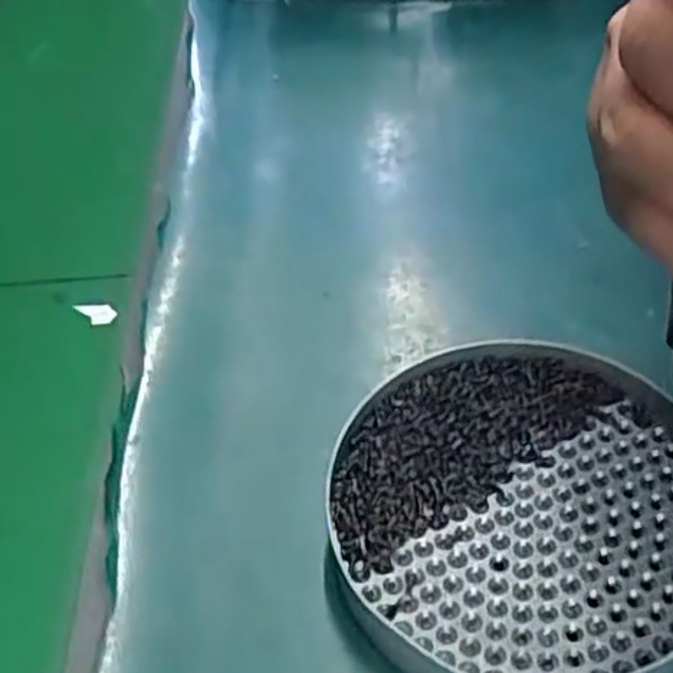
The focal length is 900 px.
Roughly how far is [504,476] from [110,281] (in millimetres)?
183

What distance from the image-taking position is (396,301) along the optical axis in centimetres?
34.2

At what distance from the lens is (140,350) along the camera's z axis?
1.052ft

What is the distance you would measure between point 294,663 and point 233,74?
306mm

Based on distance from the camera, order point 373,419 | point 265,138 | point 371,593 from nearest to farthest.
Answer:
point 371,593
point 373,419
point 265,138

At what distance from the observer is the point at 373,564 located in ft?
0.834

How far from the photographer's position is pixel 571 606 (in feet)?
0.799

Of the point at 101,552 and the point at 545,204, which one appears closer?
the point at 101,552

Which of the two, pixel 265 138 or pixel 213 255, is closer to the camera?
pixel 213 255

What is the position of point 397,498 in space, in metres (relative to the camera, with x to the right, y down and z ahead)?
(0.018, 0.048, 0.266)

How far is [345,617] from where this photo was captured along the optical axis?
0.258 meters

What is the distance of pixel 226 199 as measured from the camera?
378 mm

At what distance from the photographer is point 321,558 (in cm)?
26.9

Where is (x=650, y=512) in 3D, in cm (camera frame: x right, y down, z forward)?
(9.2, 5.2, 26.1)

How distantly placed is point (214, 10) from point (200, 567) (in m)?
0.343

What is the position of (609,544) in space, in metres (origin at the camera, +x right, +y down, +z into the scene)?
(0.078, 0.059, 0.255)

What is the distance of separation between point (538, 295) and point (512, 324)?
1.8 cm

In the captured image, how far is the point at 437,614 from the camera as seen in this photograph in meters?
0.244

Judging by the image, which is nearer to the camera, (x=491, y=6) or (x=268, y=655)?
(x=268, y=655)

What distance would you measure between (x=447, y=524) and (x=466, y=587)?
20mm

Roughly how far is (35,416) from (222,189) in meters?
0.121

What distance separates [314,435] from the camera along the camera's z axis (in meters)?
0.300

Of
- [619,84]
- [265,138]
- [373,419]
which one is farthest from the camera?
[265,138]
